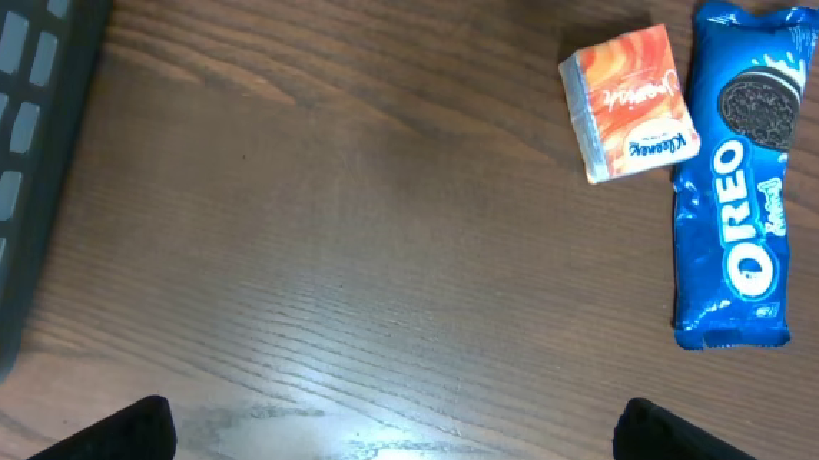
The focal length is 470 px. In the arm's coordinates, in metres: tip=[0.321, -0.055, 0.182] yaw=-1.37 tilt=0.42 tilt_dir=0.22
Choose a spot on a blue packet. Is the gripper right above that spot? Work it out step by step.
Blue packet: at (755, 50)
Spot straight below the gripper: (392, 301)
Gap right in the image: about 0.191 m
Gap up in the image: about 0.142 m
Image right, in the arm's axes = (cos(yaw), sin(yaw)) = (cos(-1.37), sin(-1.37)) = (0.199, -0.980)
Image up, in the arm's axes = (-sin(yaw), cos(yaw)) = (0.980, 0.199)
Move = gap right * image right + gap up * image up = 0.191 * (0.199, -0.980) + 0.142 * (0.980, 0.199) = (0.177, -0.159) m
Goal = tip + move = (0.321, -0.055) + (0.177, -0.159) = (0.498, -0.214) m
Length of the move = sqrt(0.177^2 + (-0.159)^2) = 0.238 m
Lined up (within 0.02 m)? 0.238 >= 0.02, so no
